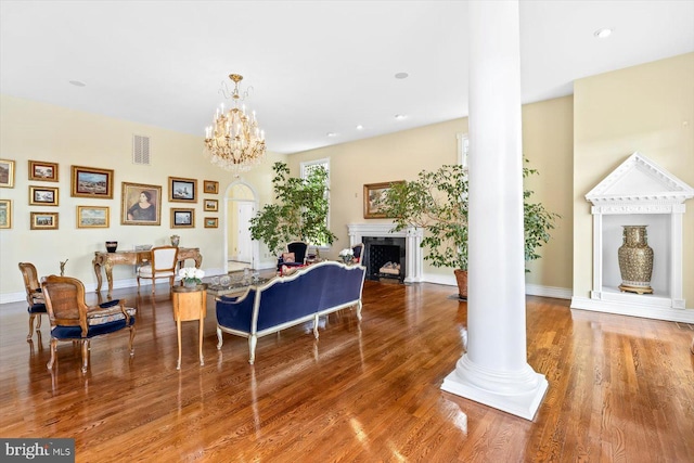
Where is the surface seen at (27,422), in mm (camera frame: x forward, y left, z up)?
(2238, 2182, -1304)

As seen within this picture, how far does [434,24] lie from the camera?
374 centimetres

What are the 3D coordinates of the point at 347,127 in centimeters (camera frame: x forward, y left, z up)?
(761, -1, 242)

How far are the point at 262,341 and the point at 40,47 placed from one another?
4576 mm

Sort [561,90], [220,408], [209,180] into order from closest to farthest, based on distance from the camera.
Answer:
[220,408], [561,90], [209,180]

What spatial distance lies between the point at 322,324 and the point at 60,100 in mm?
6148

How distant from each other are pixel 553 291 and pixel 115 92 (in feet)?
27.5

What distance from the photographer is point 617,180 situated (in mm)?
4805

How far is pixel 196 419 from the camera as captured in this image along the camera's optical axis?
7.50 feet

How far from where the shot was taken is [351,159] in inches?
349

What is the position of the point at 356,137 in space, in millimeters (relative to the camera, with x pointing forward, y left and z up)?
(8469, -238, 2439)

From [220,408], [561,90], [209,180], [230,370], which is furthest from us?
[209,180]

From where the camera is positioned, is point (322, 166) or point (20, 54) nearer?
point (20, 54)

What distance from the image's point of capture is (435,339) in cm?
381

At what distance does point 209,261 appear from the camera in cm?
850

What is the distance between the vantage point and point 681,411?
234cm

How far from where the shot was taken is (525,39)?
4047mm

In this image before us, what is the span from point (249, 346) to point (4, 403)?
71.1 inches

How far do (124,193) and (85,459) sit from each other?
6429 millimetres

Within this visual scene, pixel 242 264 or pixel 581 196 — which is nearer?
pixel 581 196

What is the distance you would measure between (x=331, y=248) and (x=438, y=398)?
701 centimetres

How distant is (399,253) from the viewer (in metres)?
7.83

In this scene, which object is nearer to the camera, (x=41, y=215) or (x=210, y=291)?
(x=210, y=291)
